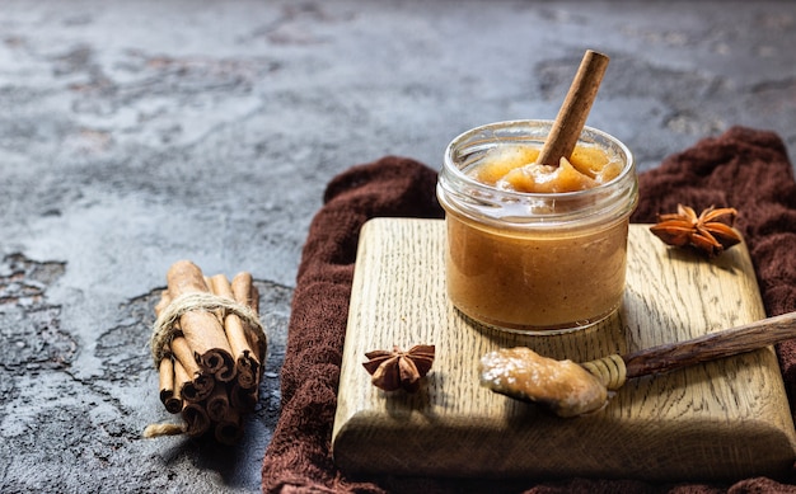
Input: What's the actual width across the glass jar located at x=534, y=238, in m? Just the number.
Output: 0.089
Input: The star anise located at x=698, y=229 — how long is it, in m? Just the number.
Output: 0.037
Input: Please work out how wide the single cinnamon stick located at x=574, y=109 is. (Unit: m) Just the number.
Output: 0.011
